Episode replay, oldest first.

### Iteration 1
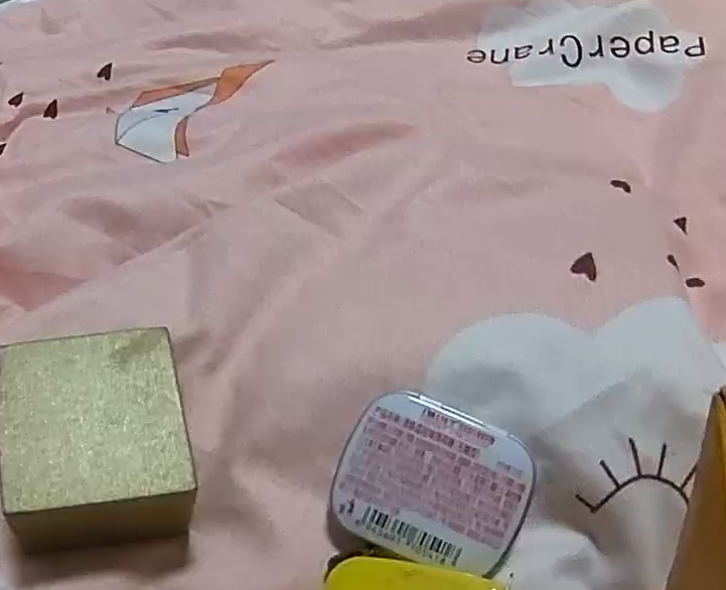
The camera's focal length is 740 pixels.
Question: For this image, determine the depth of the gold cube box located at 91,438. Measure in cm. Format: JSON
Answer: {"estimate_cm": 21}

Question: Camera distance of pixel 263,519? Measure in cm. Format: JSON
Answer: {"estimate_cm": 23}

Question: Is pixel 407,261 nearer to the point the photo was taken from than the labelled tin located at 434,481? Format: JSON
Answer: {"estimate": false}

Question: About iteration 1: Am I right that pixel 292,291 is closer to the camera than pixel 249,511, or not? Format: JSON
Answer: {"estimate": false}


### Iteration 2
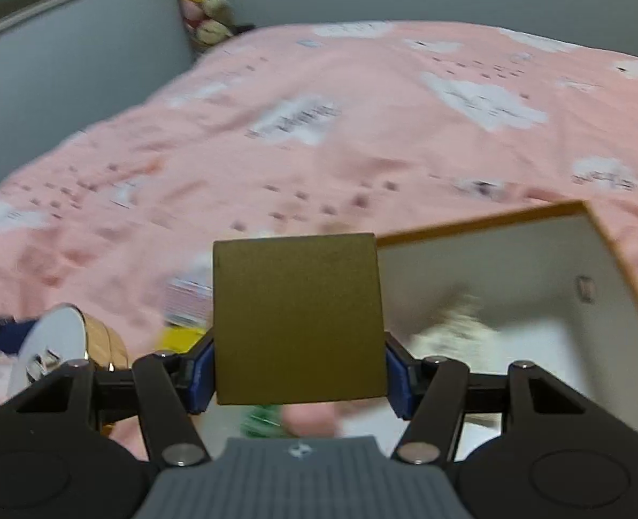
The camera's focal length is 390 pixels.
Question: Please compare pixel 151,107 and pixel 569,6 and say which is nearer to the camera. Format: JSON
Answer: {"estimate": "pixel 151,107"}

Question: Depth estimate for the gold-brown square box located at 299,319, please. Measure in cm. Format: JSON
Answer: {"estimate_cm": 12}

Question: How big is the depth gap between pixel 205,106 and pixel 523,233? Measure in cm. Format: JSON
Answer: {"estimate_cm": 43}

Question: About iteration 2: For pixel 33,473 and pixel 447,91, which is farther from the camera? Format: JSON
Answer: {"estimate": "pixel 447,91"}

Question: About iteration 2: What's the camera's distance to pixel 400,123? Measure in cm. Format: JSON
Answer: {"estimate_cm": 56}


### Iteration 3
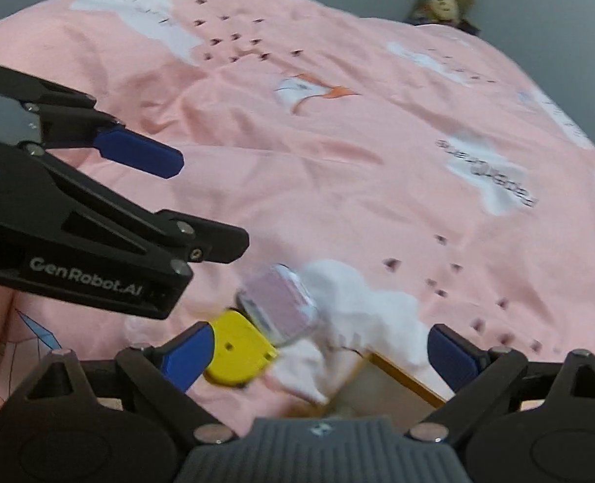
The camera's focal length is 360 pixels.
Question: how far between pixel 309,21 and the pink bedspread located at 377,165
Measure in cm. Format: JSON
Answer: {"estimate_cm": 38}

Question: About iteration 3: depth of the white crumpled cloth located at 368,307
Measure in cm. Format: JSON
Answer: {"estimate_cm": 28}

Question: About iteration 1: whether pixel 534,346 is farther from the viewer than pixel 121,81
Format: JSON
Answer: {"estimate": false}

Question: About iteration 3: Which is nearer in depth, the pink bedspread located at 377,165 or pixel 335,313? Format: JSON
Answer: {"estimate": "pixel 335,313"}

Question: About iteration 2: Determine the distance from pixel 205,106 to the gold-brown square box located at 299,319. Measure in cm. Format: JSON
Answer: {"estimate_cm": 70}

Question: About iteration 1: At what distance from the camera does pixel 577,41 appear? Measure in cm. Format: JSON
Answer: {"estimate_cm": 49}

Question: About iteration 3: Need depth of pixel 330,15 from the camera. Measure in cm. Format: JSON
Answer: {"estimate_cm": 62}

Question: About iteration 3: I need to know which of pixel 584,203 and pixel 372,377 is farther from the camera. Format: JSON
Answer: {"estimate": "pixel 584,203"}

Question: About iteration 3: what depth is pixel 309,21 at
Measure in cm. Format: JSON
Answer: {"estimate_cm": 58}

